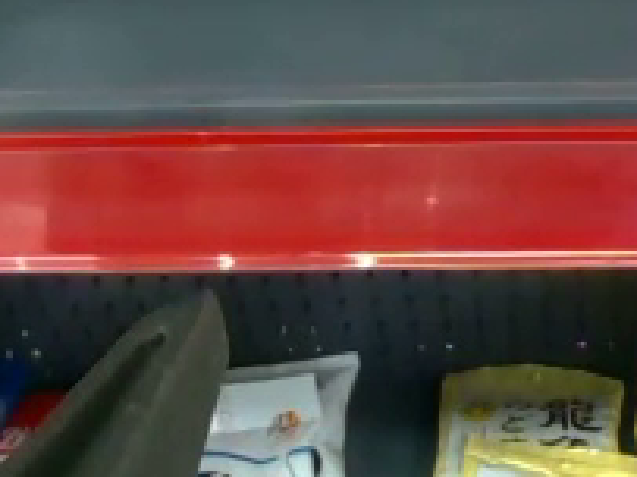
(1) Camera-to-point at [597, 406] range? (in inches)
Solution: 28.9 inches.
(2) Using depth, how far is the point at [403, 114] from the point at [10, 98]? (in inches)
Solution: 4.5 inches.
(3) Estimate depth: the point at [10, 98]. (in inches)
Solution: 12.8 inches.
(4) The point at [456, 312] or the point at [547, 111], farther from camera?
Solution: The point at [456, 312].
